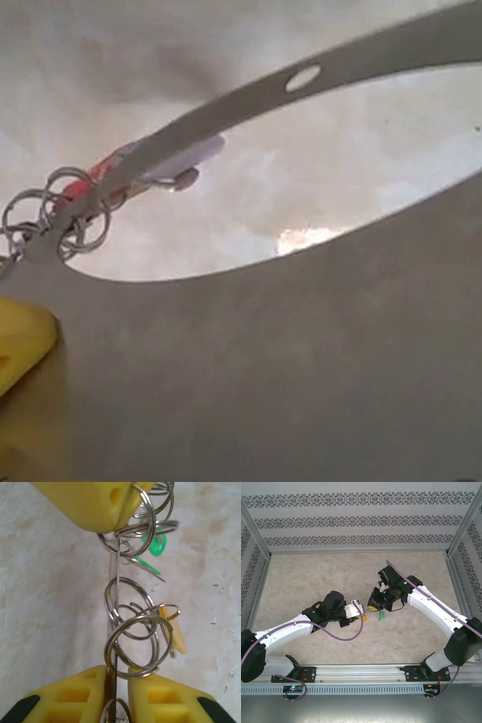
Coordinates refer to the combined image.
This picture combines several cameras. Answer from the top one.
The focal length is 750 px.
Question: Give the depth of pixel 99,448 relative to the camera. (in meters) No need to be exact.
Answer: 0.13 meters.

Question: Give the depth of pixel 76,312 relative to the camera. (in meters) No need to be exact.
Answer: 0.16 meters.

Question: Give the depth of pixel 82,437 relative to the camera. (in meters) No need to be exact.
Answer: 0.13 meters.

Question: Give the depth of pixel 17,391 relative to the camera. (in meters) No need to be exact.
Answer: 0.15 meters.

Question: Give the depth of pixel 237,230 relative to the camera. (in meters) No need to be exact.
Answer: 0.29 meters.

